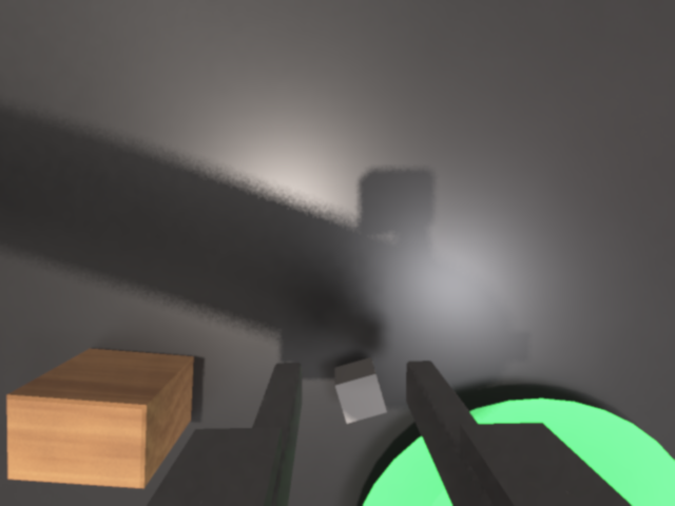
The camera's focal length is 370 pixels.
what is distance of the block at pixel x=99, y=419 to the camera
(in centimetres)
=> 13.8cm
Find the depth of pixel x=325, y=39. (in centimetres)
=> 17.1cm
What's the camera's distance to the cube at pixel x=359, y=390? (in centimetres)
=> 17.0cm
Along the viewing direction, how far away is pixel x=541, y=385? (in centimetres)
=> 19.1cm
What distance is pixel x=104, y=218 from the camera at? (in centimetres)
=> 17.9cm
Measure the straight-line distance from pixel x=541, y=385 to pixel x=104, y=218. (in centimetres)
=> 23.7cm
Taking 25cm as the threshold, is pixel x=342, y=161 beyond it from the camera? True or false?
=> false
